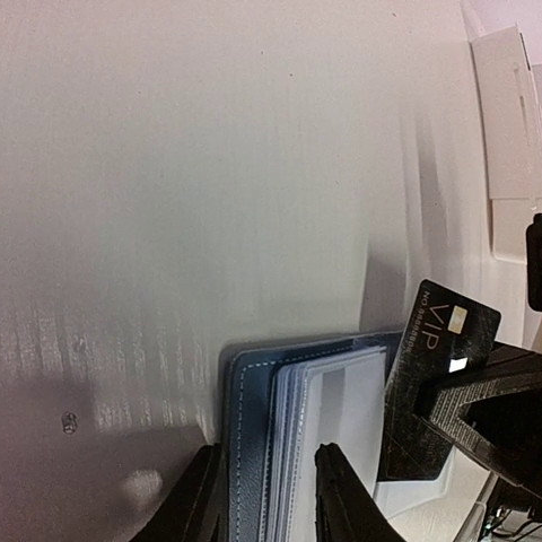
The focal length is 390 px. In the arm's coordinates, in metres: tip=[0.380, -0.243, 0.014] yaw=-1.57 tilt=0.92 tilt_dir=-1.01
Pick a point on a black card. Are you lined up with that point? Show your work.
Black card: at (451, 332)
Where the gripper would land if lowered straight down: (242, 452)
Error right in the picture ≈ 0.093 m
Error up in the picture ≈ 0.024 m
Picture right, in the arm's axes = (cos(yaw), sin(yaw)) = (cos(-1.57), sin(-1.57)) = (0.001, -1.000)
Picture up, in the arm's axes = (-sin(yaw), cos(yaw)) = (1.000, 0.001)
Move = error right · picture right + error up · picture up = 0.093 · (0.001, -1.000) + 0.024 · (1.000, 0.001) = (0.024, -0.093) m
Target = tip + move = (0.380, -0.243) + (0.024, -0.093) = (0.404, -0.336) m
Length of the move = √(0.024² + (-0.093)²) = 0.096 m
Lined up (within 0.02 m)? 0.096 ≥ 0.02, so no
